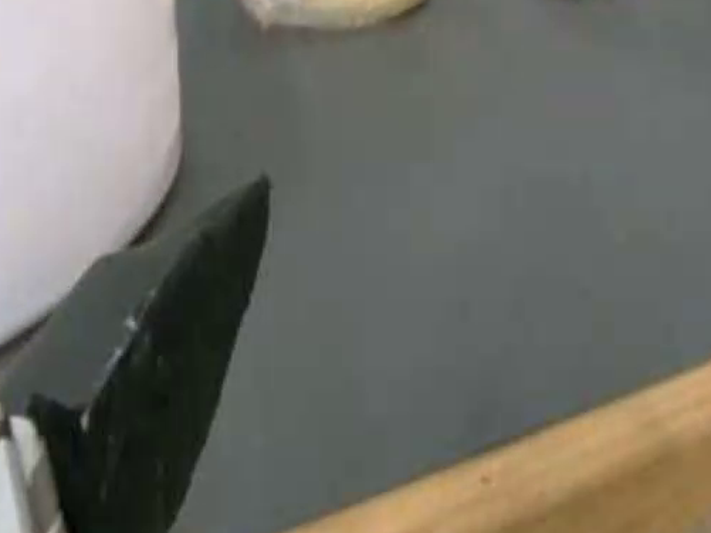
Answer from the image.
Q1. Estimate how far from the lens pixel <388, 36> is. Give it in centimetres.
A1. 34.9

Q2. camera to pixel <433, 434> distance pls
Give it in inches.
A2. 6.1

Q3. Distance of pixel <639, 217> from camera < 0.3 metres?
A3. Yes

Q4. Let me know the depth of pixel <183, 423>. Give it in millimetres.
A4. 104

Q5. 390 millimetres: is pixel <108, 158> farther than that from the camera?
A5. No

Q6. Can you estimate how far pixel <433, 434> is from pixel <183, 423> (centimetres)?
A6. 6.6

